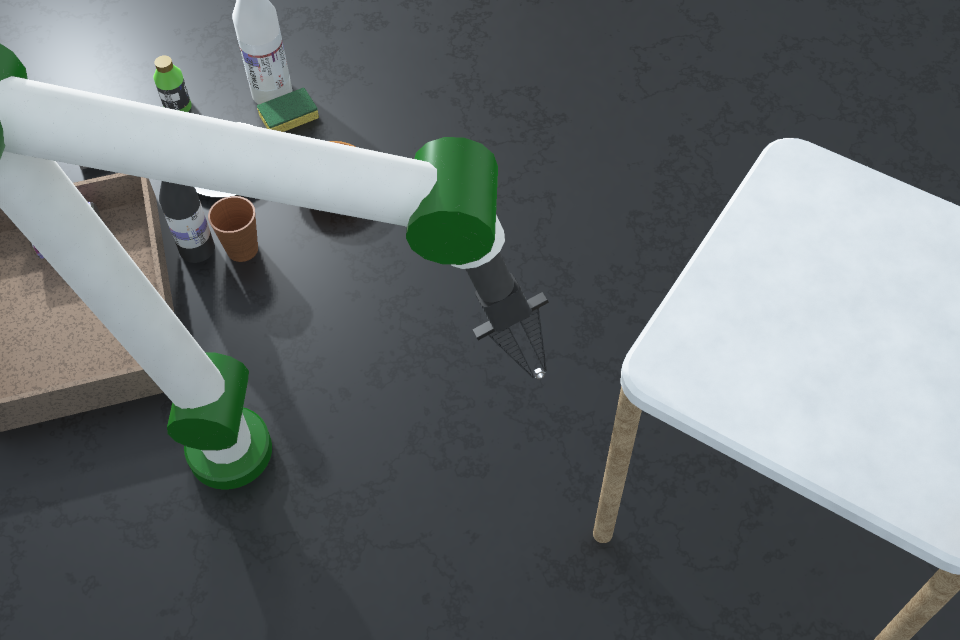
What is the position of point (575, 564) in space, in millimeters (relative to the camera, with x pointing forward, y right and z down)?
(1566, 134, 344)

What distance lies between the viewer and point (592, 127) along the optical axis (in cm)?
202.3

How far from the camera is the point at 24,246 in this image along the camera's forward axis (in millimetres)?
1881

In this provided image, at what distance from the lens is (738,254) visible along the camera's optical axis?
129.0cm

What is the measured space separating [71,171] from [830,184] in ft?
4.31

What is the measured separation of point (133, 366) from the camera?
1.75m

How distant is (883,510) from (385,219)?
590mm

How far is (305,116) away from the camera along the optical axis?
2.02 m

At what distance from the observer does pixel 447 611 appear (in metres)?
1.53

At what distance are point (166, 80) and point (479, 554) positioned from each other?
1.02 m

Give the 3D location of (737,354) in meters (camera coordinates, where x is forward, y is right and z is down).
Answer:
(1.216, 0.281, 0.038)

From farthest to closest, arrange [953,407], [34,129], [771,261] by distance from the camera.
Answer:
[771,261] → [953,407] → [34,129]

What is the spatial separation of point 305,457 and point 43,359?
462 millimetres

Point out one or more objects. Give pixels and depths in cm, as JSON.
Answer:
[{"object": "sponge", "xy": [288, 111], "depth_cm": 201.5}, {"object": "bottle", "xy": [186, 221], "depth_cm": 177.3}]

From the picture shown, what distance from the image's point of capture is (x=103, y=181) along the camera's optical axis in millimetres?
1868

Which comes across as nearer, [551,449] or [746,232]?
[746,232]

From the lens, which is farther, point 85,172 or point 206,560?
point 85,172

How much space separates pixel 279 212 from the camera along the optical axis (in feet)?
6.30
